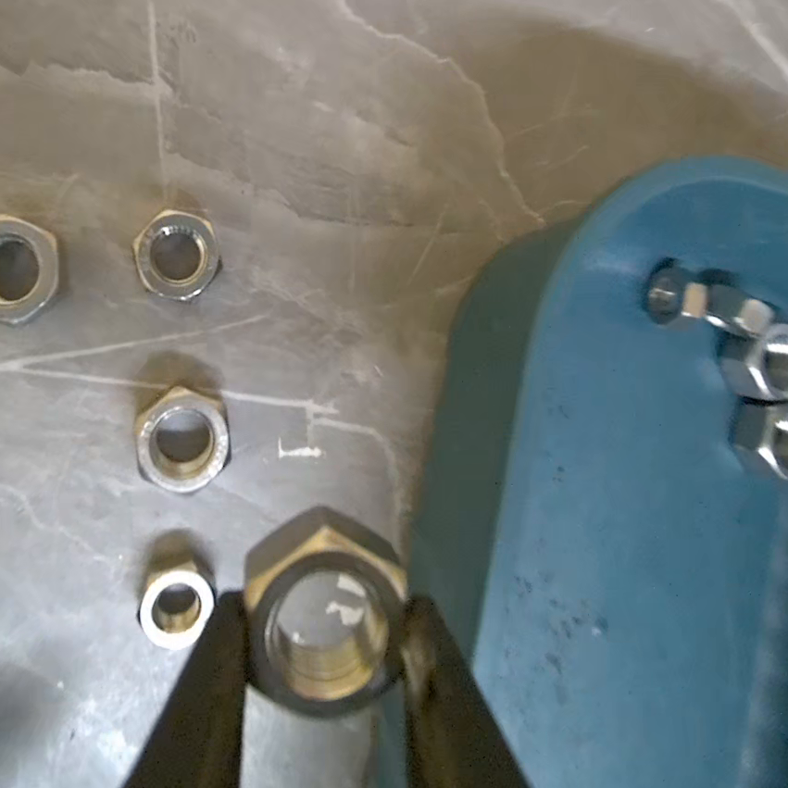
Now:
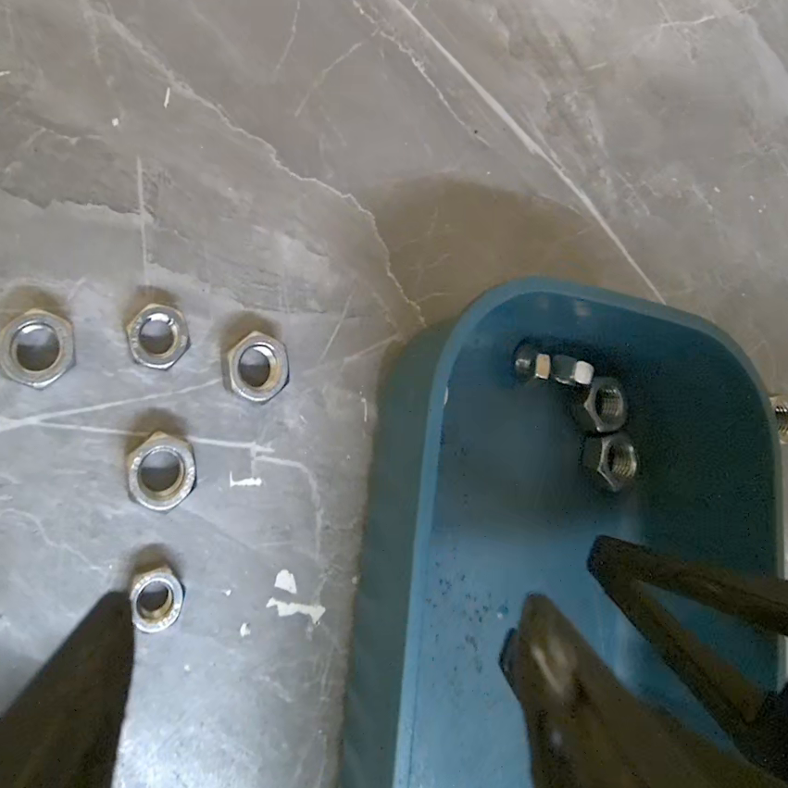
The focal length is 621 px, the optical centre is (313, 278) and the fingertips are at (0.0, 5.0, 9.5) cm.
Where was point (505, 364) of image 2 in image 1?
[634, 295]
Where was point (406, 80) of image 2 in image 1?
out of view
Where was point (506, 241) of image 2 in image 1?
[669, 128]
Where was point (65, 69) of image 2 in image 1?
out of view
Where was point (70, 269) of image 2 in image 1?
[58, 161]
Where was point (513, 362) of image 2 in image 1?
[647, 292]
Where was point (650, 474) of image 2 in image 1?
out of view
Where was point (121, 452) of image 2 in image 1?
[131, 410]
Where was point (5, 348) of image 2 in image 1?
out of view
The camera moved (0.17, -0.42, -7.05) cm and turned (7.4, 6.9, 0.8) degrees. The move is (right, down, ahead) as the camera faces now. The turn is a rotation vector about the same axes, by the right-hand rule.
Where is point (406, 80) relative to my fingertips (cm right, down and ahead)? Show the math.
Match in image 1: out of view, so can't triangulate
Estimated depth ~ 29.3 cm
Right of the camera ~ 4.4 cm
Down from the camera ~ -8.8 cm
From the fingertips = (right, down, depth) - fingertips = (4.4, -8.8, 29.3) - (0.0, 5.0, 9.5) = (4.4, -13.8, 19.8) cm
Is that point where the fingertips would close? no
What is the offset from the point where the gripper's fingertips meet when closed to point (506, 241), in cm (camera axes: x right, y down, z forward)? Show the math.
Match in image 1: (669, 128)
Lens distortion: small
With the camera's turn undone = (669, 128) rotated by (-7.4, -6.9, -0.8) degrees = (568, 213)
Parallax in x = 568 - 506 = 62 px
Pixels from centre = 568 - 313 = 255 px
Depth = (focal length * move right - pixels from centre * move ahead) / parallax = (621 * 0.17 - 255 * (-7.05)) / 62 = (105.57 - (-1797.75)) / 62 = 1903.32 / 62 = 30.7 cm
Right of the camera = (x - centre x) * depth / focal length = (506 - 313) * 30.7 / 621 = 9.5 cm
Down from the camera = (y - centre y) * depth / focal length = (241 - 278) * 30.7 / 621 = -1.8 cm
From the fingertips = (right, down, depth) - fingertips = (9.5, -1.8, 30.7) - (0.0, 5.0, 9.5) = (9.5, -6.8, 21.2) cm
Is that point where the fingertips would close? no
